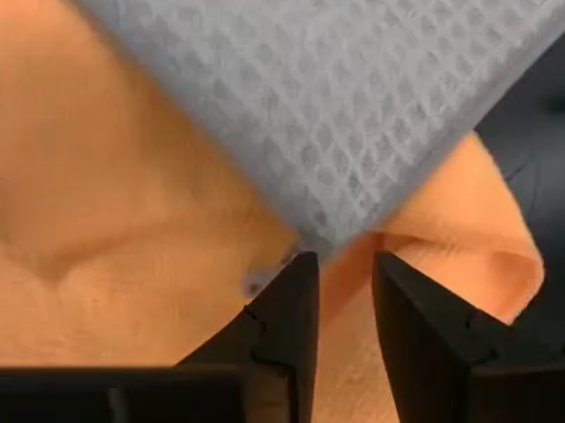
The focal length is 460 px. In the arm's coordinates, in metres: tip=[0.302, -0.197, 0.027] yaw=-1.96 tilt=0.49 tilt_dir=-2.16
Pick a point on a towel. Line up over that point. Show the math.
Towel: pixel (67, 231)
Going straight down, the gripper lands at: (339, 266)
Offset right in the image ≈ -0.057 m
Offset up in the image ≈ 0.020 m
Image right, in the arm's axes = (cos(yaw), sin(yaw)) = (cos(-1.96), sin(-1.96)) = (-0.379, -0.925)
Image up, in the arm's axes = (-sin(yaw), cos(yaw)) = (0.925, -0.379)
Move = offset right × image right + offset up × image up = -0.057 × (-0.379, -0.925) + 0.020 × (0.925, -0.379) = (0.040, 0.045) m
New position = tip + move = (0.302, -0.197) + (0.040, 0.045) = (0.342, -0.152) m
Length of the move = √(0.040² + 0.045²) = 0.060 m
Lined up before the move (within 0.02 m)? 0.060 ≥ 0.02, so no
